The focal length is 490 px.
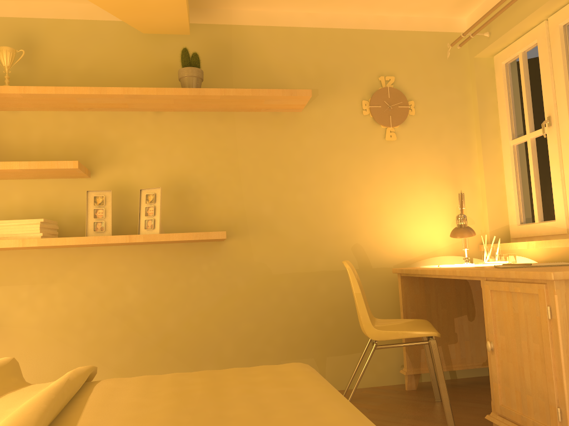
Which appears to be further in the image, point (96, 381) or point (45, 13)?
point (45, 13)

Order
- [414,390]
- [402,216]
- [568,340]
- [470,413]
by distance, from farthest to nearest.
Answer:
[402,216]
[414,390]
[470,413]
[568,340]

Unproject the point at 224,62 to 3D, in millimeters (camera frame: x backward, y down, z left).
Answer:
(-3077, -942, 373)

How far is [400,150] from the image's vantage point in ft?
10.6

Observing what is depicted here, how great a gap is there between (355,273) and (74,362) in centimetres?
165

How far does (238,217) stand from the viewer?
2993mm

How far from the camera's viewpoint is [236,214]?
299 cm

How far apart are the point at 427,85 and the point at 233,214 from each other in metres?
1.57

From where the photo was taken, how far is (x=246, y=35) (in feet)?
10.2

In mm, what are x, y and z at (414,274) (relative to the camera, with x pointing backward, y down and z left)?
(-2770, 348, -729)

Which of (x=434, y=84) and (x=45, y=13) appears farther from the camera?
(x=434, y=84)

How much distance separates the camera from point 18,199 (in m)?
2.79

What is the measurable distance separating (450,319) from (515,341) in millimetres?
1107

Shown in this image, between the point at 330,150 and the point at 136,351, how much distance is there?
1.68m

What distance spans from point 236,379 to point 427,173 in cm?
212

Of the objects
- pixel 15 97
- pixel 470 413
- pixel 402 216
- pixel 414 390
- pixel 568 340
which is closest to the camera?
pixel 568 340

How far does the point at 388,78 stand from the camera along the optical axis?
3.25 meters

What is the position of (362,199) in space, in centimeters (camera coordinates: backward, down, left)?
(-314, -9, -49)

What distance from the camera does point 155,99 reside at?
9.03 feet

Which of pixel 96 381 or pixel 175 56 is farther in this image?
pixel 175 56

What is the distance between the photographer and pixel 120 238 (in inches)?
101

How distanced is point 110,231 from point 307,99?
1347 mm

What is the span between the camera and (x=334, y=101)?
10.4 feet
